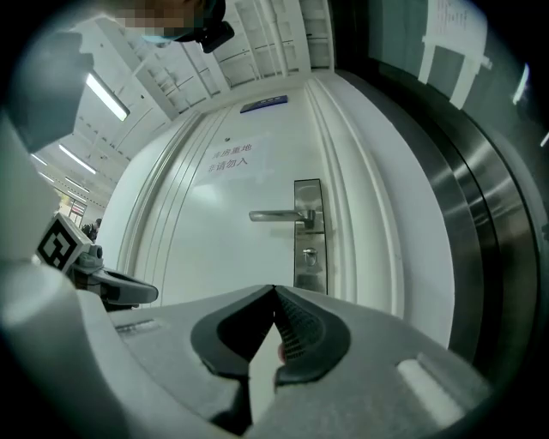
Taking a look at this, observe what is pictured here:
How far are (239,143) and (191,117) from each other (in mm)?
808

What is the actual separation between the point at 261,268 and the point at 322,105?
26.18 inches

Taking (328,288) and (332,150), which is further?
(332,150)

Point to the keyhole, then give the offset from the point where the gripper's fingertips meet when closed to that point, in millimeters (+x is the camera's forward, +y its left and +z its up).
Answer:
(309,254), offset (157, -78, -20)

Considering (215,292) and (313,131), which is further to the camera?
(313,131)

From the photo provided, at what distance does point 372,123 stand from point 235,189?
54.9 centimetres

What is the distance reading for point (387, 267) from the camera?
177 mm

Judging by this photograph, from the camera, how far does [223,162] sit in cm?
47.2

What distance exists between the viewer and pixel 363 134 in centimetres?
32.5

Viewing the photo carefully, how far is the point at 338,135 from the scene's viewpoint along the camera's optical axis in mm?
330

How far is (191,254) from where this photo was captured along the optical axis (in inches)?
13.76

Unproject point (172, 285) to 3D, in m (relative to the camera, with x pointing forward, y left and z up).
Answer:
(0.327, 0.331, -0.212)

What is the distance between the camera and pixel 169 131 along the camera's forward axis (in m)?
0.94

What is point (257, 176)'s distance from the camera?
0.39 meters

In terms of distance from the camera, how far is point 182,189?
485mm

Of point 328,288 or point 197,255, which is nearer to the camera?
point 328,288

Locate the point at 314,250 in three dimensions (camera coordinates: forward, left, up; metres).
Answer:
(0.262, -0.082, -0.066)

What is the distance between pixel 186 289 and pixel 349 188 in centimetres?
51.1
